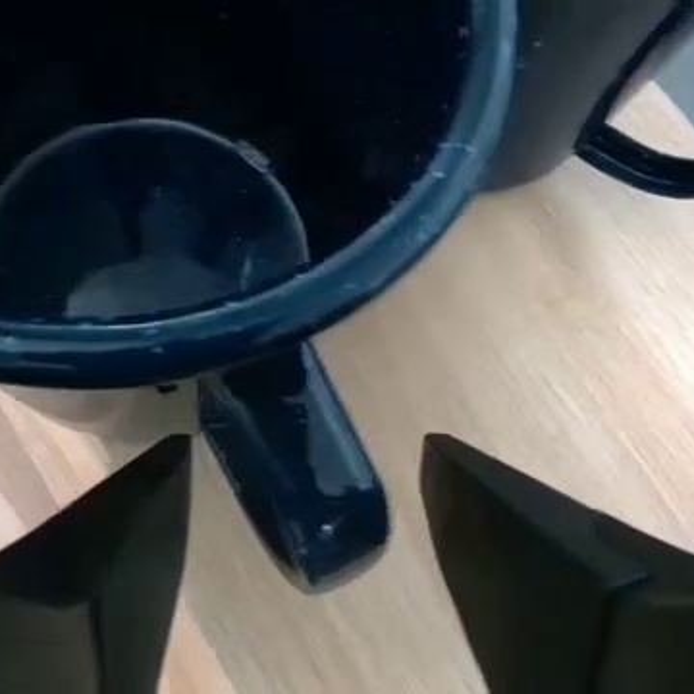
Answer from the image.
Q: Does the extended centerline of the gripper come within 1.6 in of the mug at x=598, y=45? Return a boolean.
A: false
Q: Is the mug at x=598, y=45 still farther away than 0.78 in along the line the tool tip is pointing? Return a boolean.
A: true
